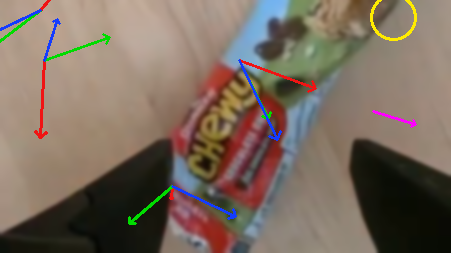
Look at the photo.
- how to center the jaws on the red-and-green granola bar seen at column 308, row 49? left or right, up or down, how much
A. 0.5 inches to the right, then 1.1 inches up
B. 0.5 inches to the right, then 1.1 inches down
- A
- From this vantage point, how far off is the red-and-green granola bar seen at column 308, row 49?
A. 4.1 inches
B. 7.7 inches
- A
